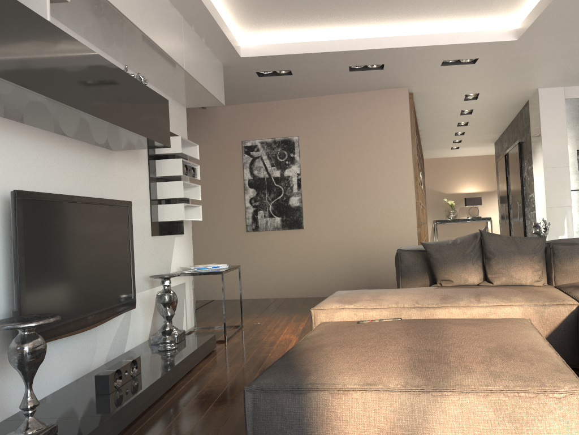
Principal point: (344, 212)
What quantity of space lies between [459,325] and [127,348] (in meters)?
2.38

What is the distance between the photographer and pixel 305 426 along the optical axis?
1538 mm

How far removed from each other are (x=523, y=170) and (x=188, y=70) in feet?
18.4

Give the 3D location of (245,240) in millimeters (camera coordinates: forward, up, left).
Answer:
(6382, -357, 1265)

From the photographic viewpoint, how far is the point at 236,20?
14.1 ft

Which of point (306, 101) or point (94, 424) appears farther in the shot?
point (306, 101)

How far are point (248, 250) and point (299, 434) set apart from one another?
4960 mm

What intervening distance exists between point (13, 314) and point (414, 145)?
491 centimetres

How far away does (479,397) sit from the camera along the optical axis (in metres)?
1.46

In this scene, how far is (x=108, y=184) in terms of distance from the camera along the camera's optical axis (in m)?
3.23

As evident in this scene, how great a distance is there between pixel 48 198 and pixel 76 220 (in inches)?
10.1

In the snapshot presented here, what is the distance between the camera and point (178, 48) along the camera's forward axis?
360 cm

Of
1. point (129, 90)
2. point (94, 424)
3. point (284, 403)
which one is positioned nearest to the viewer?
point (284, 403)

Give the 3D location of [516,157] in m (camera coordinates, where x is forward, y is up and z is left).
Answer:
(8.08, 0.89, -2.80)

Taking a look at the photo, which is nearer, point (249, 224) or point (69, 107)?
point (69, 107)

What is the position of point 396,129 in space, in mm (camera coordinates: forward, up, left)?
(6045, 1002, -632)

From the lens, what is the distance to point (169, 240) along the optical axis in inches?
166

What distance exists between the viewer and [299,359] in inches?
70.6

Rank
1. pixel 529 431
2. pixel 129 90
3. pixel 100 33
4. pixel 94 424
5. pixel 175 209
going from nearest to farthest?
pixel 529 431 → pixel 94 424 → pixel 129 90 → pixel 100 33 → pixel 175 209

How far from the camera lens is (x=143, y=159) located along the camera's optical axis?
12.5ft

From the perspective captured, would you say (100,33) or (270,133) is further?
(270,133)

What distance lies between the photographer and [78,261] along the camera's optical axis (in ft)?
8.51

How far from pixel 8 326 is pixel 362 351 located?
4.28 feet
